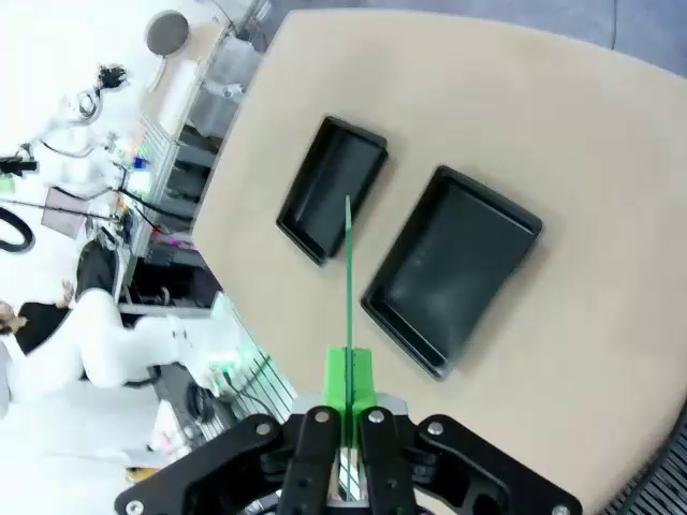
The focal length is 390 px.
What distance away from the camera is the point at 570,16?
1.06 meters

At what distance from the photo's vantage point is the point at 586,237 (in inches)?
12.30

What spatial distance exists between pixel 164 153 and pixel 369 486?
6.091 feet

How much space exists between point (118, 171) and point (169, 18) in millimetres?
826

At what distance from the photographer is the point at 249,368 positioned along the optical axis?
2.905 ft

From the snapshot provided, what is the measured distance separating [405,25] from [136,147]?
6.890 ft

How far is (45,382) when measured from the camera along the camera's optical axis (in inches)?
26.05

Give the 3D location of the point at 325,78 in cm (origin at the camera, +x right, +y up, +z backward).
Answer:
(-3.0, 32.9, -61.2)

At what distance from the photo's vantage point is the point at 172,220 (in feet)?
6.76

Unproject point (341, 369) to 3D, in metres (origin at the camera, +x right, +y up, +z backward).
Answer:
(0.000, -0.036, -0.133)

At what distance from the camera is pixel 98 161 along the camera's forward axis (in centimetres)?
152.9

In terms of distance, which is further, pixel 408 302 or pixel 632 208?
pixel 408 302

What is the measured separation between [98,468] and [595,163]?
119.76 inches

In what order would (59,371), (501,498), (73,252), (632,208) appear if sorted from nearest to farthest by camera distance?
(501,498)
(632,208)
(59,371)
(73,252)

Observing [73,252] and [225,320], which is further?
[73,252]

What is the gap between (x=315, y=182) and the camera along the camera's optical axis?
589mm

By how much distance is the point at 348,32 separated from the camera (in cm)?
58.9

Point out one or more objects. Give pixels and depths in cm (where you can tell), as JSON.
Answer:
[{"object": "table", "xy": [557, 141], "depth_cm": 33.9}, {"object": "BCB", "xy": [349, 278]}]
